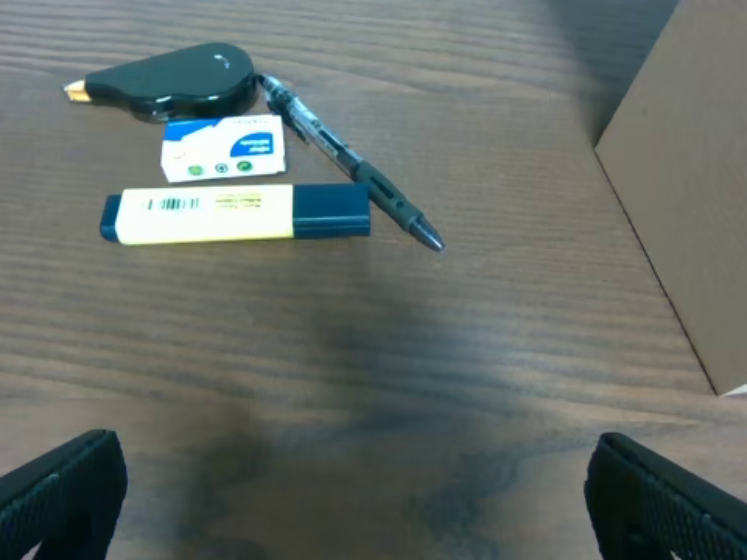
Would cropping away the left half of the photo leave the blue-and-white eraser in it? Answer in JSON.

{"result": "no"}

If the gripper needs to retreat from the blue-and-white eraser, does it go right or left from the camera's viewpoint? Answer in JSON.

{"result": "right"}

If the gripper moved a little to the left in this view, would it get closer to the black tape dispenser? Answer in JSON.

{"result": "yes"}

